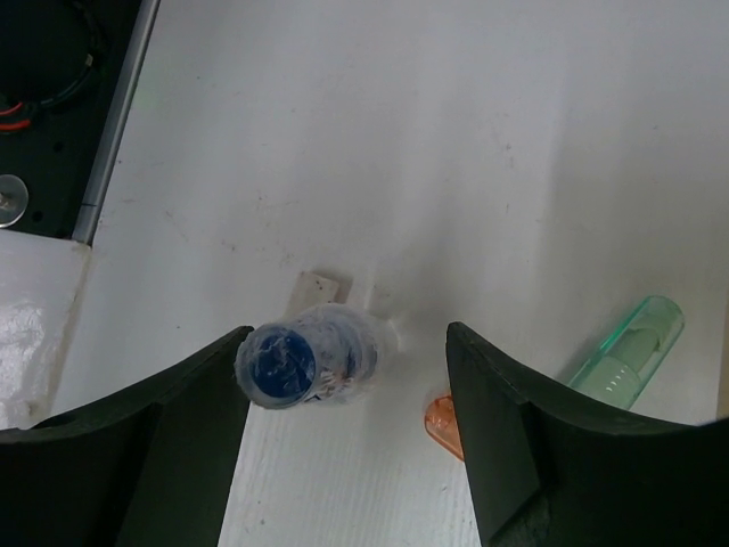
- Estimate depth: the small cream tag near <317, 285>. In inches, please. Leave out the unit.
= 8.8
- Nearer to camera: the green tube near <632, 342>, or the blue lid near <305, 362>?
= blue lid
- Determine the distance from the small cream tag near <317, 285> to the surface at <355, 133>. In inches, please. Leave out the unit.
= 3.2
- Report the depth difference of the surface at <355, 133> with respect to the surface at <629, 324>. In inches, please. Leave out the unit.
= 1.4
